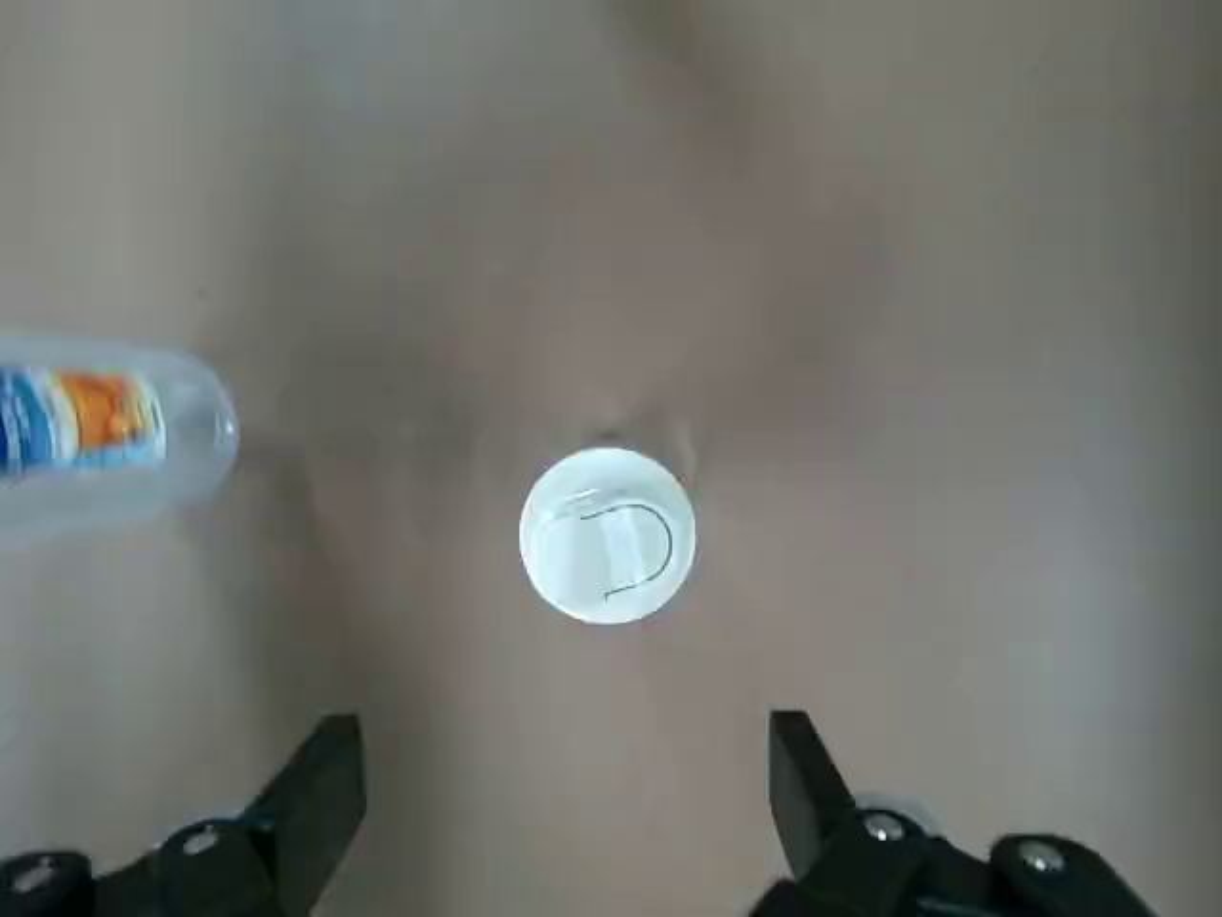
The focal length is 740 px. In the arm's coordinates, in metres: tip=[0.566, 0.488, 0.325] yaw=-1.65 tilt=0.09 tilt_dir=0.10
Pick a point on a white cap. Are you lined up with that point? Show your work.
White cap: pixel (608, 520)
Going straight down, the gripper lands at: (610, 534)
Error right in the image ≈ 0.005 m
Error up in the image ≈ 0.036 m
Image right, in the arm's axes = (cos(yaw), sin(yaw)) = (cos(-1.65), sin(-1.65)) = (-0.079, -0.997)
Image up, in the arm's axes = (-sin(yaw), cos(yaw)) = (0.997, -0.079)
Move = error right × image right + error up × image up = 0.005 × (-0.079, -0.997) + 0.036 × (0.997, -0.079) = (0.035, -0.008) m
New position = tip + move = (0.566, 0.488) + (0.035, -0.008) = (0.601, 0.480) m
Distance to move = √(0.035² + (-0.008)²) = 0.036 m
Lined up (within 0.02 m)? 0.036 ≥ 0.02, so no
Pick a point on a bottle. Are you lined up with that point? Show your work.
Bottle: pixel (117, 430)
Going straight down, the gripper lands at: (610, 534)
Error right in the image ≈ -0.237 m
Error up in the image ≈ 0.066 m
Image right, in the arm's axes = (cos(yaw), sin(yaw)) = (cos(-1.65), sin(-1.65)) = (-0.079, -0.997)
Image up, in the arm's axes = (-sin(yaw), cos(yaw)) = (0.997, -0.079)
Move = error right × image right + error up × image up = -0.237 × (-0.079, -0.997) + 0.066 × (0.997, -0.079) = (0.085, 0.231) m
New position = tip + move = (0.566, 0.488) + (0.085, 0.231) = (0.651, 0.719) m
Distance to move = √(0.085² + 0.231²) = 0.246 m
Lined up (within 0.02 m)? 0.246 ≥ 0.02, so no
